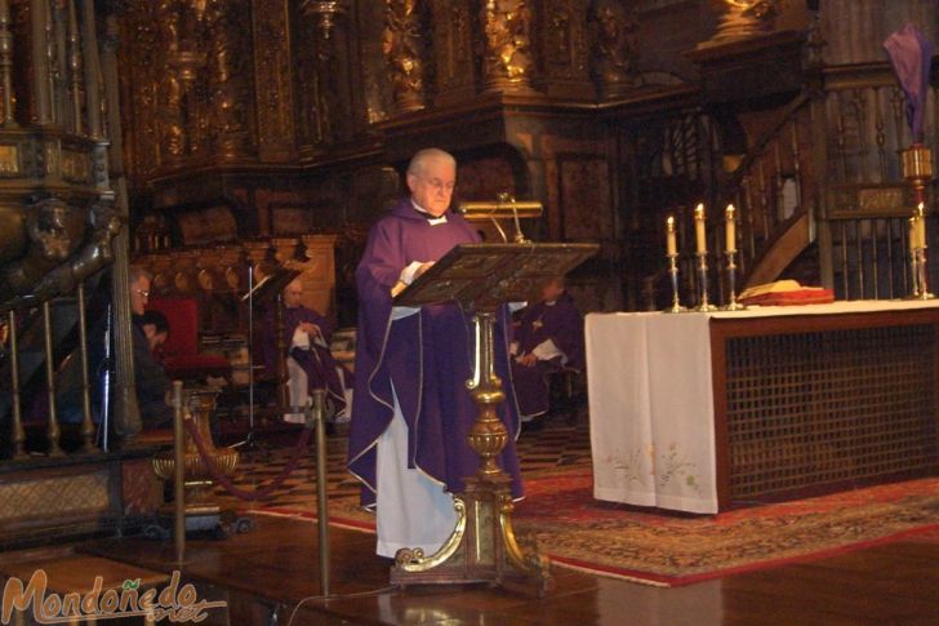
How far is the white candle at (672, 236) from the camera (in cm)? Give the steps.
Endpoints: (670, 215), (672, 256)
Physical size ≈ 22.6 cm
Size in the image = √((672 - 670)² + (256 - 215)²) = 41 px
Focal length ≈ 1560 px
Depth = focal length · physical size / size in the image = 1560 · 22.6 / 41 = 859.9 cm
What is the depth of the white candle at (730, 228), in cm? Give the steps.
Endpoints: (729, 203), (731, 253)
Physical size ≈ 26.8 cm
Size in the image = √((731 - 729)² + (253 - 203)²) = 50 px
Depth = focal length · physical size / size in the image = 1560 · 26.8 / 50 = 836.2 cm
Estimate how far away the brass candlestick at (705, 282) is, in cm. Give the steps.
Endpoints: (705, 252), (707, 311)
Physical size ≈ 32.4 cm
Size in the image = √((707 - 705)² + (311 - 252)²) = 59 px
Depth = focal length · physical size / size in the image = 1560 · 32.4 / 59 = 856.7 cm
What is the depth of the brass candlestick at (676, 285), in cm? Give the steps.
Endpoints: (669, 255), (679, 312)
Physical size ≈ 31.5 cm
Size in the image = √((679 - 669)² + (312 - 255)²) = 58 px
Depth = focal length · physical size / size in the image = 1560 · 31.5 / 58 = 847.2 cm
